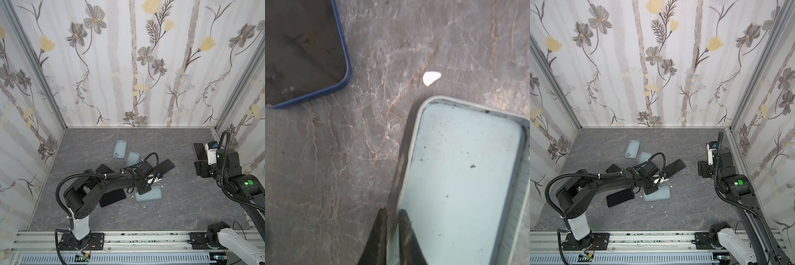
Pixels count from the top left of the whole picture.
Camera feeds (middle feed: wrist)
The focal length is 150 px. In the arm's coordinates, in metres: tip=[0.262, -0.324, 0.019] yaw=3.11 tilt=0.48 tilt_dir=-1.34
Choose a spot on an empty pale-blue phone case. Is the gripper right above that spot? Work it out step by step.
Empty pale-blue phone case: at (463, 171)
Spot straight below the gripper: (394, 205)
Gap right in the image: about 0.046 m
Gap up in the image: about 0.025 m
Image right, in the arm's axes = (cos(yaw), sin(yaw)) = (cos(3.11), sin(3.11)) = (-1.000, 0.032)
Image up, in the arm's axes = (-sin(yaw), cos(yaw)) = (-0.032, -1.000)
Move = gap right * image right + gap up * image up = 0.046 * (-1.000, 0.032) + 0.025 * (-0.032, -1.000) = (-0.047, -0.024) m
New position = tip + move = (0.262, -0.324) + (-0.047, -0.024) = (0.215, -0.348) m
Distance to move = sqrt((-0.047)^2 + (-0.024)^2) = 0.053 m
Lined up (within 0.02 m)? 0.053 >= 0.02, so no
